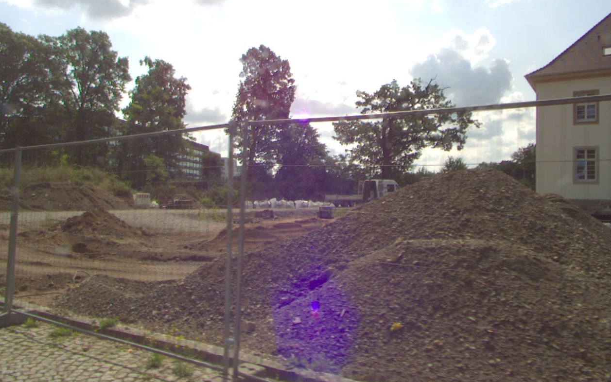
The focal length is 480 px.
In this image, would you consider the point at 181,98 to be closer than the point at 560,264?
No

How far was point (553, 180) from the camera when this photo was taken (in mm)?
33593

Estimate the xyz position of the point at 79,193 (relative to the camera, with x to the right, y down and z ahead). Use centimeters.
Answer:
(-1594, 14, 3370)

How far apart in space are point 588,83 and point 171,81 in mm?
58957

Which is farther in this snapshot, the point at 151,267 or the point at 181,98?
the point at 181,98

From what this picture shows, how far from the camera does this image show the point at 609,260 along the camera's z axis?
644 cm

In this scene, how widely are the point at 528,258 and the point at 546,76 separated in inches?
1281

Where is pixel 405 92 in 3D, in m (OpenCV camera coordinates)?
(15.03, -14.36, 71.75)

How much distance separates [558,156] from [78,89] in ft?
224

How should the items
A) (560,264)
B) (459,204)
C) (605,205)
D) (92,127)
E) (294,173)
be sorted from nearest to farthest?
(560,264)
(459,204)
(605,205)
(294,173)
(92,127)

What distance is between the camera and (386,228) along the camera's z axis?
685cm

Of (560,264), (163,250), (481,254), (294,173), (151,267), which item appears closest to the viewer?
(481,254)

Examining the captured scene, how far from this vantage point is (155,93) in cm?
6863

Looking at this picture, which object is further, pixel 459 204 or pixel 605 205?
pixel 605 205

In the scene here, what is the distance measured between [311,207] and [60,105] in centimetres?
5397

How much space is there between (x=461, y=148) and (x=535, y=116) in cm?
3273

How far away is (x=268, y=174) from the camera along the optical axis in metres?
78.6

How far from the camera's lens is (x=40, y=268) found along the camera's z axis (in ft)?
35.9

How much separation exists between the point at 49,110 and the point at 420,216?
277 feet

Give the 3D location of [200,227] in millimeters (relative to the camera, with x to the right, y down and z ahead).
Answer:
(-5412, 1815, 24552)

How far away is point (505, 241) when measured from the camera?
6439mm

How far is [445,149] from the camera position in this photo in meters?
67.0

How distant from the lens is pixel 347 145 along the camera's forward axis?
2829 inches
